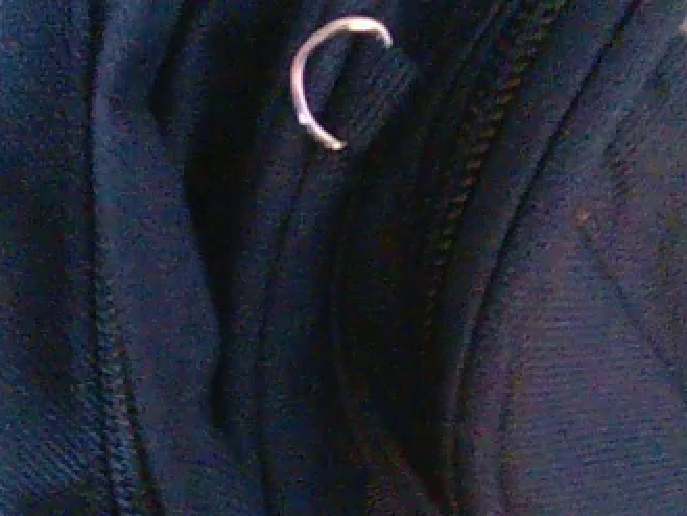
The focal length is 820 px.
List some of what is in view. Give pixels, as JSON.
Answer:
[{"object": "silver ring", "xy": [337, 76]}]

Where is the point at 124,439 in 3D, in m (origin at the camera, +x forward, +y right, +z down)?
(0.096, -0.027, 0.022)

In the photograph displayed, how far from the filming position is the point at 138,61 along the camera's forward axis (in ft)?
0.336

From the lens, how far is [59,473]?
96 mm

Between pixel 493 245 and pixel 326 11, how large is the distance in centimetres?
3.9

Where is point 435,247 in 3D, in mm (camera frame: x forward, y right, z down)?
(121, 13, -1)

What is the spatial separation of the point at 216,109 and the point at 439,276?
0.131 ft

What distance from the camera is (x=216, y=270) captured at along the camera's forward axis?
0.375 ft

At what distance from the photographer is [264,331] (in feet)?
0.376

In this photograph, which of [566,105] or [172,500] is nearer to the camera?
[172,500]

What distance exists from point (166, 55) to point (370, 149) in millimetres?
32

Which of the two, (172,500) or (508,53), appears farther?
(508,53)

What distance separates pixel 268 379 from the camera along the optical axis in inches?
4.54

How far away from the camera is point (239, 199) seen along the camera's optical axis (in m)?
0.115

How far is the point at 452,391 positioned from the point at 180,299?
4.6 centimetres

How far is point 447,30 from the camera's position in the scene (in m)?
0.122

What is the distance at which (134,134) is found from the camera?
101mm
